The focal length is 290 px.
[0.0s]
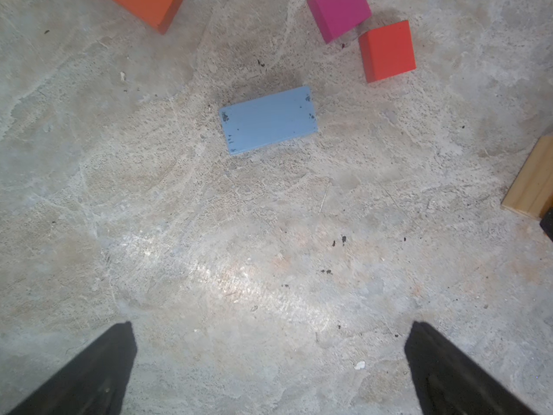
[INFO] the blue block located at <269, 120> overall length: 60 millimetres
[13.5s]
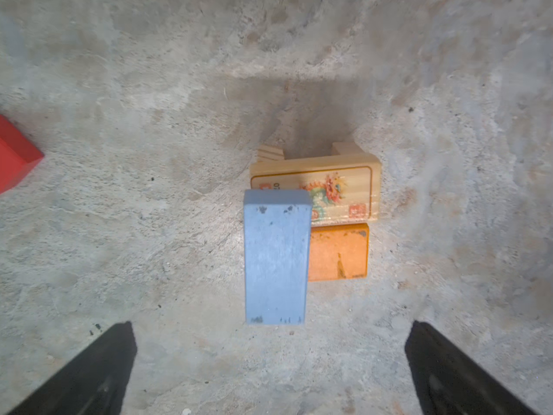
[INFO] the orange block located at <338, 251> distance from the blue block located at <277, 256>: 36 millimetres
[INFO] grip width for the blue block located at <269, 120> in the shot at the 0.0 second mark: 29 millimetres
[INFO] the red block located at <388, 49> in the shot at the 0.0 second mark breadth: 33 millimetres
